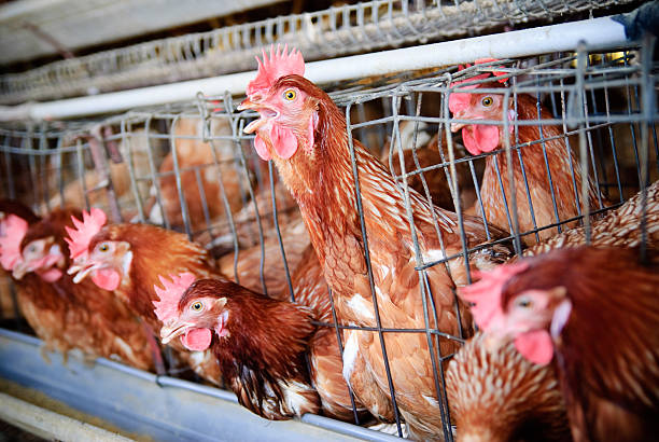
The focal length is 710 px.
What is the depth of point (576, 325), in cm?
51.4
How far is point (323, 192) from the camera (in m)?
0.687
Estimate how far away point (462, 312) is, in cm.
69.1
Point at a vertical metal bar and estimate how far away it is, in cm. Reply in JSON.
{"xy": [368, 265], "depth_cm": 70.3}
